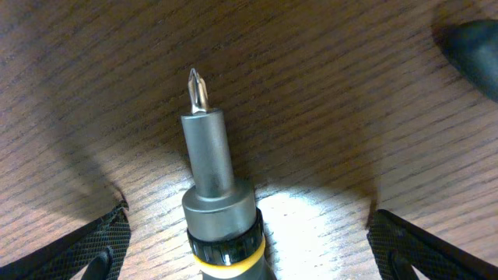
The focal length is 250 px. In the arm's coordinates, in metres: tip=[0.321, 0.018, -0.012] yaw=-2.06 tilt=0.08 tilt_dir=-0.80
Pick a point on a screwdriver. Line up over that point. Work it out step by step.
Screwdriver: at (223, 217)
Where the gripper would land: (246, 231)
Error right in the image ≈ -0.007 m
Error up in the image ≈ 0.021 m
Image right, in the arm's axes = (cos(yaw), sin(yaw)) = (cos(-2.06), sin(-2.06)) = (-0.470, -0.883)
Image up, in the arm's axes = (-sin(yaw), cos(yaw)) = (0.883, -0.470)
Move = error right × image right + error up × image up = -0.007 × (-0.470, -0.883) + 0.021 × (0.883, -0.470) = (0.022, -0.004) m
Goal = tip + move = (0.321, 0.018) + (0.022, -0.004) = (0.343, 0.014) m
Length of the move = √(0.022² + (-0.004)²) = 0.022 m
Lined up before moving (within 0.02 m)? 0.022 ≥ 0.02, so no
